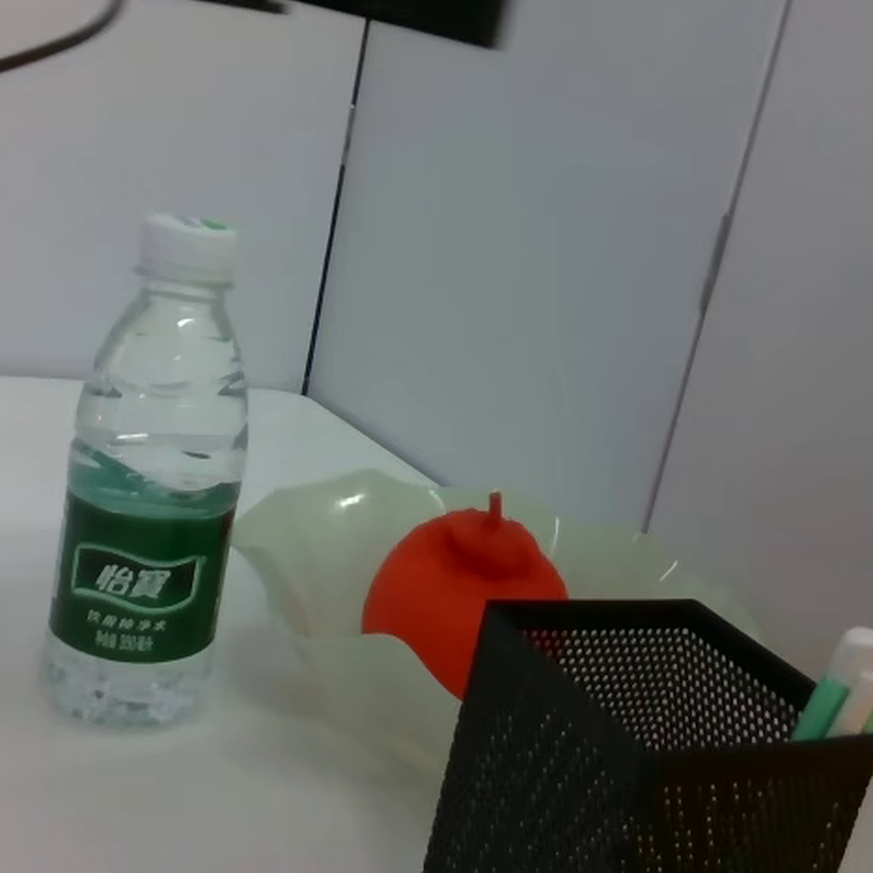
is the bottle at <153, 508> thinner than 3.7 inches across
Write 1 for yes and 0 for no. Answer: 1
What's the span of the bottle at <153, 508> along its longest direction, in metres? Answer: 0.179 metres
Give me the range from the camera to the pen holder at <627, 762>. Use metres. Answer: 0.237 metres
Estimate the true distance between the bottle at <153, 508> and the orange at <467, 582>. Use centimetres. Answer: 14.1 centimetres
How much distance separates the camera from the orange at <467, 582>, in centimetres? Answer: 45.9 centimetres
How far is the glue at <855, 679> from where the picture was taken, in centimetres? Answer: 26.0 centimetres
